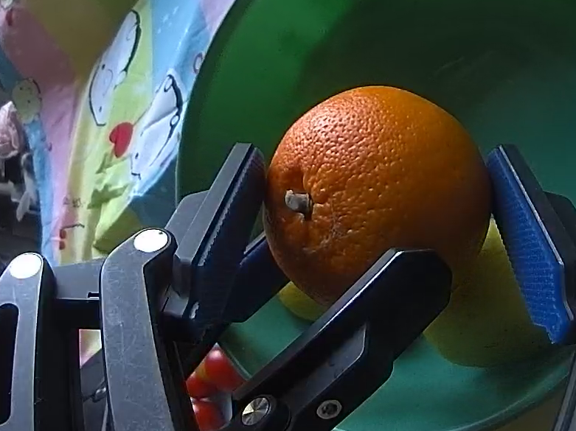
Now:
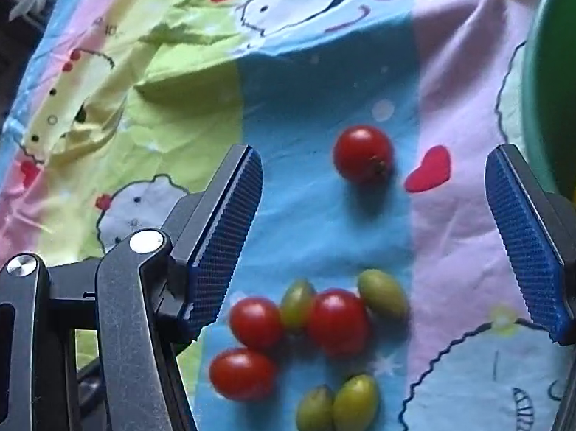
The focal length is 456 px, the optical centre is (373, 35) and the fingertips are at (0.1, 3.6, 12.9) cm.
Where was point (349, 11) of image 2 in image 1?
[174, 140]
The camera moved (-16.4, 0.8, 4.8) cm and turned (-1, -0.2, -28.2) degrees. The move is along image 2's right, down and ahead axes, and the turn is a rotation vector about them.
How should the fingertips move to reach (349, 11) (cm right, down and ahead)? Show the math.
Match in image 1: (174, 140)
Lens distortion: too large to triangulate
Depth by eye ~ 28.7 cm
Right of the camera = (x - centre x) * depth / focal length = (349 - 373) * 28.7 / 456 = -1.5 cm
Down from the camera = (y - centre y) * depth / focal length = (11 - 35) * 28.7 / 456 = -1.5 cm
From the fingertips = (right, down, depth) - fingertips = (-1.5, -1.5, 28.7) - (0.1, 3.6, 12.9) = (-1.6, -5.1, 15.8) cm
Between the fingers? no
